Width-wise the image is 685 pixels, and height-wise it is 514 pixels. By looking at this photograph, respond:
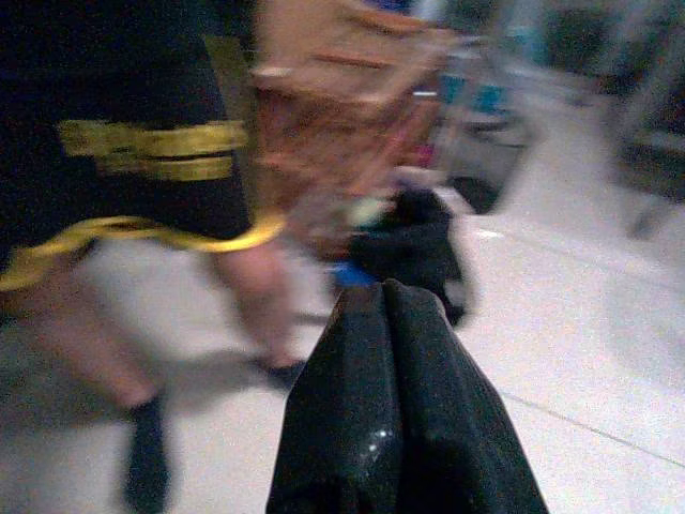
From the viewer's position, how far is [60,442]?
82.7 centimetres

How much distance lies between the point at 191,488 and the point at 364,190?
66.1 cm

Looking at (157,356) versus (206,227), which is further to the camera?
(157,356)

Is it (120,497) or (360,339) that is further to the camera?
(120,497)

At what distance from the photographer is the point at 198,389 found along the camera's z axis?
877mm

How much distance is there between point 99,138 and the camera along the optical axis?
373 mm

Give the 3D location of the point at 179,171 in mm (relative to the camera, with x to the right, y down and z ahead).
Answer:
(-150, -77, 389)

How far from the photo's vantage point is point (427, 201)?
0.88 metres

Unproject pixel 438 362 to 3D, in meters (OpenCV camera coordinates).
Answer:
(0.014, 0.016, 0.067)

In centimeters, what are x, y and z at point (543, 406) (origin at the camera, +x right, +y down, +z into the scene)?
(40.9, 30.9, 91.3)

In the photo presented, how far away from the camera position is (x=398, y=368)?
67mm

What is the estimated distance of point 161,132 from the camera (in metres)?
0.37

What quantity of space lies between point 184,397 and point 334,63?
2.481ft

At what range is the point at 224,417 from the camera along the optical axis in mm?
849

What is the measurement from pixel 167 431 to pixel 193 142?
0.65m

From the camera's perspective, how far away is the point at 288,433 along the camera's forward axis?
65mm

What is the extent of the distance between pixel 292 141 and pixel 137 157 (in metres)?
0.68

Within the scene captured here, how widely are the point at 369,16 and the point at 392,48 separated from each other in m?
0.20

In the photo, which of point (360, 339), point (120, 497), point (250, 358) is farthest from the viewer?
point (250, 358)

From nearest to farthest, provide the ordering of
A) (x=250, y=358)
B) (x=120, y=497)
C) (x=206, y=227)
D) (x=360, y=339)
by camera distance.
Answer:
1. (x=360, y=339)
2. (x=206, y=227)
3. (x=120, y=497)
4. (x=250, y=358)

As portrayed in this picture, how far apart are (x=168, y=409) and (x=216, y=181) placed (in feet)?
2.04

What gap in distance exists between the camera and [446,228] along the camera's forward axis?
862 mm
